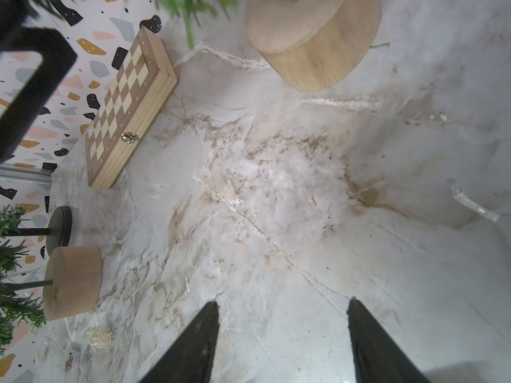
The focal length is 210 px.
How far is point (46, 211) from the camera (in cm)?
67.3
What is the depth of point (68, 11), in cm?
36.0
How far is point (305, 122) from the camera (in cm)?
18.8
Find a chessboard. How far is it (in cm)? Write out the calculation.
Position in the image: (137, 94)
Edge pixels: (88, 180), (164, 46)
Size in the image = sqrt((164 - 88)^2 + (180 - 46)^2) = 154 px
Physical size ≈ 25.2 cm
Depth = focal length * physical size / size in the image = 210 * 25.2 / 154 = 34.4 cm
